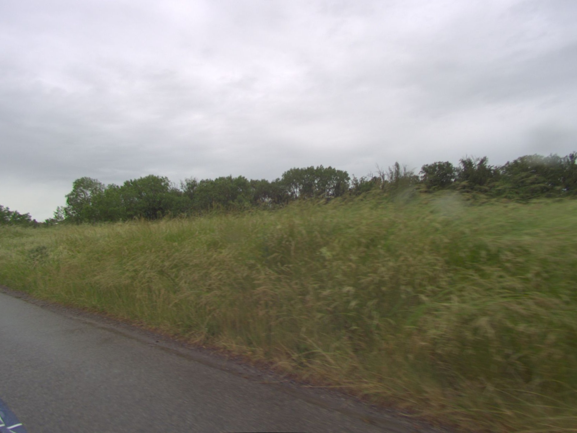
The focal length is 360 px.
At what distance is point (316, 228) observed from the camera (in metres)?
5.72

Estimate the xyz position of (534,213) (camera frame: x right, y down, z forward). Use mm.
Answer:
(3007, -38, 4568)

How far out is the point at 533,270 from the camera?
3.55m

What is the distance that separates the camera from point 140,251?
24.1 feet

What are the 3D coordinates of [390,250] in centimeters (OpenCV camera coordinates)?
(134, 45, 483)

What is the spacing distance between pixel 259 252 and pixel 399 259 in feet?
7.88

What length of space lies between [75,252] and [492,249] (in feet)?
28.6

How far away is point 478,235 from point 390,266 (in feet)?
3.47

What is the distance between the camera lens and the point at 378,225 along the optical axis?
4899 millimetres

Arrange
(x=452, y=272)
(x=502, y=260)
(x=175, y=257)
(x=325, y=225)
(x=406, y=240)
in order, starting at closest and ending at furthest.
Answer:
(x=502, y=260)
(x=452, y=272)
(x=406, y=240)
(x=325, y=225)
(x=175, y=257)

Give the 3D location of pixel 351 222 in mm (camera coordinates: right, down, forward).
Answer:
(891, 86, 5167)

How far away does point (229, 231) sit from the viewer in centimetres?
661

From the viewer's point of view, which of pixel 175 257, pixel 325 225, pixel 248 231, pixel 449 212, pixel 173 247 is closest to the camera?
pixel 449 212

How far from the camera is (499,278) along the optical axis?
3.71m

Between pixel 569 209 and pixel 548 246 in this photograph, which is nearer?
pixel 548 246

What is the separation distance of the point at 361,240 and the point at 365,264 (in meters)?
0.48

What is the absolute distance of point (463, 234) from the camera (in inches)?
167

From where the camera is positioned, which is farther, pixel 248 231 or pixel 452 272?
pixel 248 231

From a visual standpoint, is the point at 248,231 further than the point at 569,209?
Yes

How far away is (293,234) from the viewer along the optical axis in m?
5.37

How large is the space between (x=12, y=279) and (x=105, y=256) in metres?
4.60

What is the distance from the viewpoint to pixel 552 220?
162 inches

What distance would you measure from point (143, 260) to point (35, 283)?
142 inches
